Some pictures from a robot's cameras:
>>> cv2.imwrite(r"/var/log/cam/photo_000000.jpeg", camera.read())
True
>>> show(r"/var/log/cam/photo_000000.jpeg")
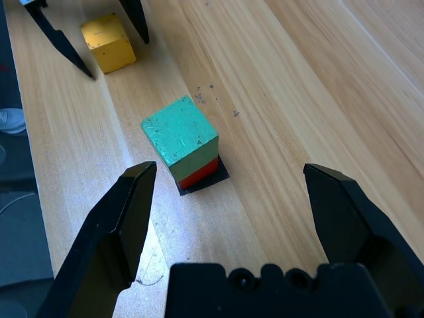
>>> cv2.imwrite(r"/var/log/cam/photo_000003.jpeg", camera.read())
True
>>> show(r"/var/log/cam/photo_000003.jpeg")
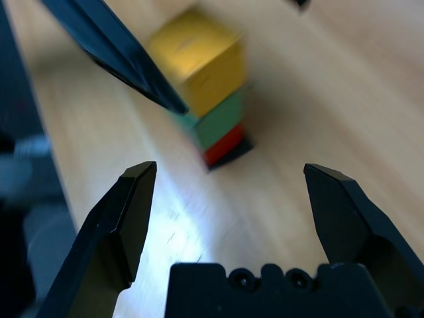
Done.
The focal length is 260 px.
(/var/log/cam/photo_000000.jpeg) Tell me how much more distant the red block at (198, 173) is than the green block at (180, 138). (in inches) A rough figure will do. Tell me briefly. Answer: Something like 2 inches.
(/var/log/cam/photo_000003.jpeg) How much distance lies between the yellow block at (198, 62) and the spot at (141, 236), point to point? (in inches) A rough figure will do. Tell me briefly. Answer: Straight line: 3 inches.
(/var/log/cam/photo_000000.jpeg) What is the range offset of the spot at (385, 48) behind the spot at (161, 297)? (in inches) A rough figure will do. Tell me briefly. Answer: Something like 4 inches.
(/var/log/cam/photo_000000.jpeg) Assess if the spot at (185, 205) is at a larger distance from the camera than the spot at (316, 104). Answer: no
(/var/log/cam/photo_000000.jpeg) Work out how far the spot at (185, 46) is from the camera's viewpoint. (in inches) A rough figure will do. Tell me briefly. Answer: Maybe 13 inches.
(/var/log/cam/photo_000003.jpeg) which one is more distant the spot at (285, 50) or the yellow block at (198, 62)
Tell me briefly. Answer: The spot at (285, 50), I'd say.
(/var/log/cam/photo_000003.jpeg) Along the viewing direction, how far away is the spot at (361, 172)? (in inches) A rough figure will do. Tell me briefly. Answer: Depth: 9 inches.
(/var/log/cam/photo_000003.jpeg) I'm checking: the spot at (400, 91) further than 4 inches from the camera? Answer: yes
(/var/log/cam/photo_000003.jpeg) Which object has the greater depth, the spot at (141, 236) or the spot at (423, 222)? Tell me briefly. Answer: The spot at (423, 222) is further away.
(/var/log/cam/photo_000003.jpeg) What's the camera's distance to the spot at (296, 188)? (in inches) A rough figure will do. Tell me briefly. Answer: Estimated at 9 inches.
